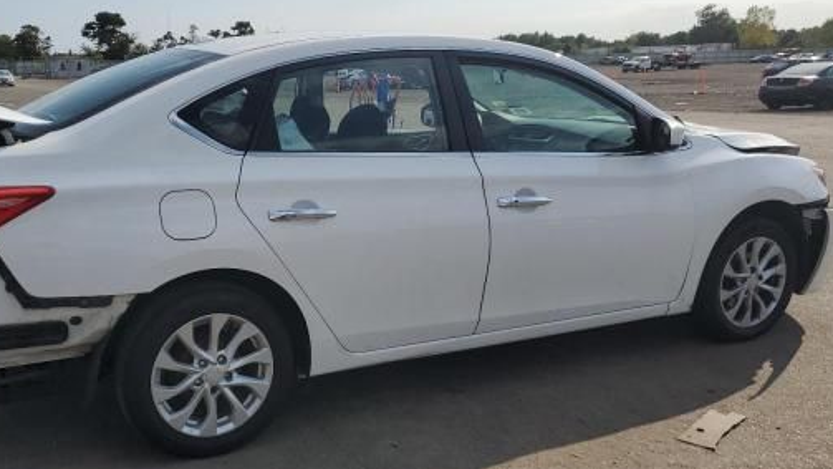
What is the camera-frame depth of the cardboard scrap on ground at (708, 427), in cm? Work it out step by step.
Edge pixels: (678, 439), (746, 418)
Real size parallel to the image plane ≈ 32.1 cm
Size in pixels = √((746 - 678)² + (439 - 418)²) = 71 px
Focal length ≈ 860 px
Distance from the camera = focal length · real size / size in pixels = 860 · 32.1 / 71 = 388.8 cm
